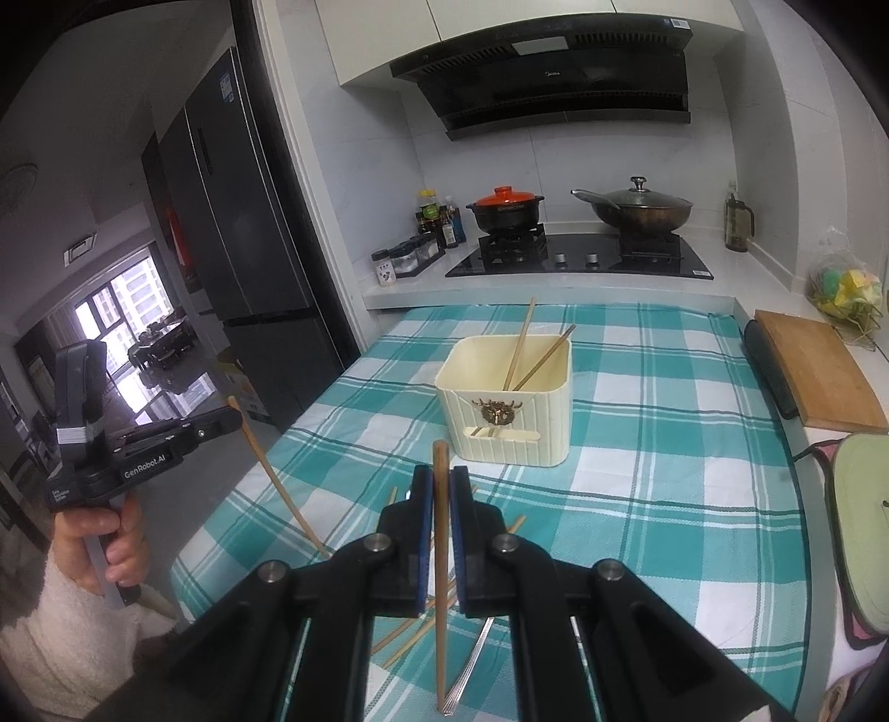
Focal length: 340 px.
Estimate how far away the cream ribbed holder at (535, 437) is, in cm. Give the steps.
Physical size ≈ 15.3 cm
Edges: (438, 395), (571, 403)
Apparent size = sqrt((571 - 438)^2 + (403 - 395)^2) = 133 px
Depth = focal length * physical size / apparent size = 340 * 15.3 / 133 = 39.1 cm
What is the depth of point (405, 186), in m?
1.125
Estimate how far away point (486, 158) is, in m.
1.074
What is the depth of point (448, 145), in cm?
109.4
